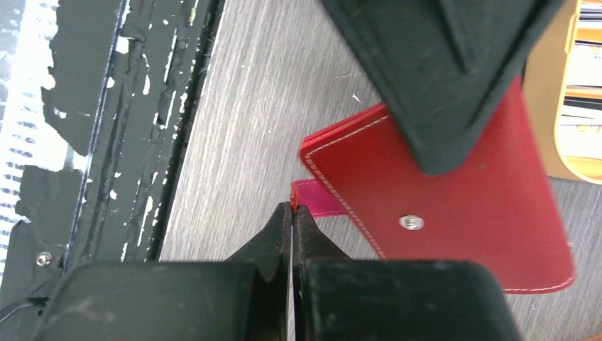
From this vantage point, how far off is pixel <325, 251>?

Around 3.5 inches.

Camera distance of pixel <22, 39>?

Around 8.7 inches.

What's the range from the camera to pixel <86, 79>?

Around 8.9 inches.

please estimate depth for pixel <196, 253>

Around 9.6 inches.

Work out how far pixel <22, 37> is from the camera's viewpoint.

Around 8.7 inches.

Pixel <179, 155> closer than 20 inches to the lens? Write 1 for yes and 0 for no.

1

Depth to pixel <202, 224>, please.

Around 9.6 inches.

